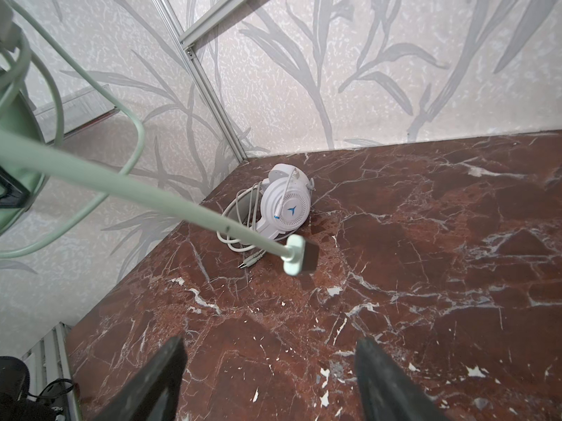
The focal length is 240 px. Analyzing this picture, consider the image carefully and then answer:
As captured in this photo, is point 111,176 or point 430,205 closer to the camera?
point 111,176

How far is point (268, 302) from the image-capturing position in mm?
372

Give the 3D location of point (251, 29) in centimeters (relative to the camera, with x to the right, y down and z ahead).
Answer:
(-7.9, -43.4, 60.7)

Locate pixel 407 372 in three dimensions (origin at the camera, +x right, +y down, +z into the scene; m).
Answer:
(0.126, 0.152, 0.246)

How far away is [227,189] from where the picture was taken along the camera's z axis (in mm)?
751

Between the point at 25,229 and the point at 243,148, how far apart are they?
66.7 centimetres

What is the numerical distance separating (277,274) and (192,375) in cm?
18.5

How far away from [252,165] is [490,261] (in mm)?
656

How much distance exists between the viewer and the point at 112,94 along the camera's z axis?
62.7 cm

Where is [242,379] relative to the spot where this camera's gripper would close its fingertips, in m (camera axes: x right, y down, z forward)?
(-0.044, 0.152, 0.208)

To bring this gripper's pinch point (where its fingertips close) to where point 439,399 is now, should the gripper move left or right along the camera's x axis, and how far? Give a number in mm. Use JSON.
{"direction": "right", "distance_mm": 150}

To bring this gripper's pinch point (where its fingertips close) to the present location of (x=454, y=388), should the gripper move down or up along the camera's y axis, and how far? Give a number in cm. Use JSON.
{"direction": "down", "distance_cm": 10.0}

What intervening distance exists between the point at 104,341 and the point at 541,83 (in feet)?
2.915

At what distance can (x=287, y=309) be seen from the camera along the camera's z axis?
0.350m

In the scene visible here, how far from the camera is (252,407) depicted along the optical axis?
10.78 inches

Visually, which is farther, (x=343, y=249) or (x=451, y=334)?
(x=343, y=249)

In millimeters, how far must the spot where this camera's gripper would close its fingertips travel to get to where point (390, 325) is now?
242

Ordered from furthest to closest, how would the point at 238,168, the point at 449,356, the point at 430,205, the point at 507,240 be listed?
the point at 238,168 > the point at 430,205 > the point at 507,240 > the point at 449,356

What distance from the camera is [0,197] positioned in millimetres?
195

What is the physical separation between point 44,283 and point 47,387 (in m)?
0.257

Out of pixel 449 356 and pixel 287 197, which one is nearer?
pixel 449 356

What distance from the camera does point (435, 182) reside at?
0.419 meters

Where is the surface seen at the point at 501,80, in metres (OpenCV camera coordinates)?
(0.370, -0.206, 0.428)

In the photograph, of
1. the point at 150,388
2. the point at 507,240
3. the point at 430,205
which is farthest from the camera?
the point at 430,205

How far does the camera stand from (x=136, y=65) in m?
0.664

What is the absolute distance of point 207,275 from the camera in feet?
1.574
